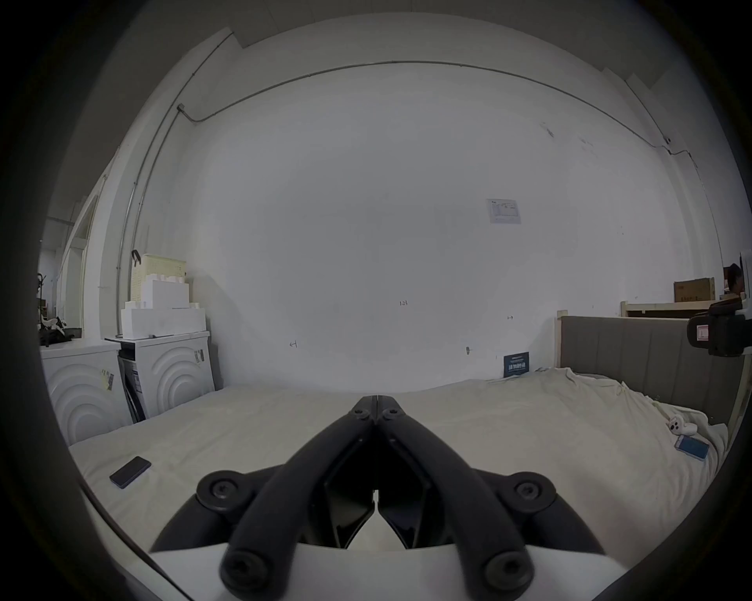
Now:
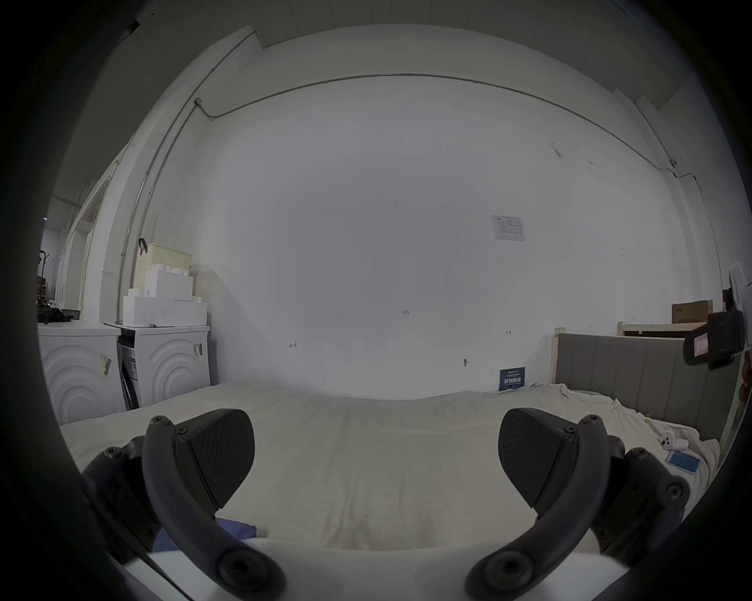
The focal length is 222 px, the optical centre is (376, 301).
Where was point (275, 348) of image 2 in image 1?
[276, 348]
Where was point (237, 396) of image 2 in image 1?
[241, 399]
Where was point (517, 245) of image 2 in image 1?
[514, 228]
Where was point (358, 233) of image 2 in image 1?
[351, 226]
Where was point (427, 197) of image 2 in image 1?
[419, 184]
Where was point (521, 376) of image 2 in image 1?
[526, 361]
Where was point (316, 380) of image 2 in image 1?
[319, 377]
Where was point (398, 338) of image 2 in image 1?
[398, 330]
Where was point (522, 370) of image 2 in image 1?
[526, 355]
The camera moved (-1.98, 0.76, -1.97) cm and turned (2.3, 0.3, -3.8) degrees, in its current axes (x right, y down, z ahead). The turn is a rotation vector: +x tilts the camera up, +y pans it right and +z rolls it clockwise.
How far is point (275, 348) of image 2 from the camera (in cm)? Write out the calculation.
Same point in image 1: (276, 348)
Lens distortion: too large to triangulate
Depth ≈ 123.2 cm
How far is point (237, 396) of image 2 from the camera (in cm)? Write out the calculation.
Same point in image 1: (241, 399)
Lens distortion: too large to triangulate
Depth ≈ 91.5 cm
